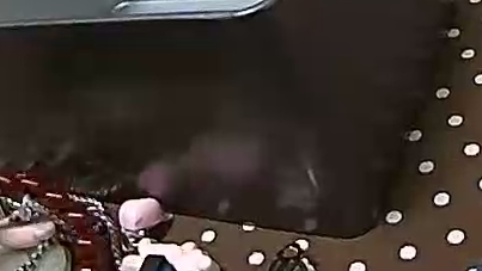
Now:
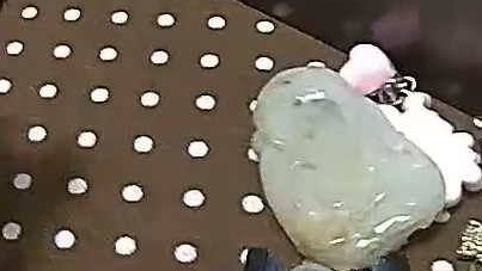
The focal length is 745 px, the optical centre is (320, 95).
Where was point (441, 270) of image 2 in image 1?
out of view
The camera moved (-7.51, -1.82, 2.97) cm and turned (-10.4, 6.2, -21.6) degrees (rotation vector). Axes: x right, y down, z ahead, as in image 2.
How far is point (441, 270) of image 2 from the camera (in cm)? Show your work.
Same point in image 1: out of view, so can't triangulate
Depth by eye ≈ 13.1 cm
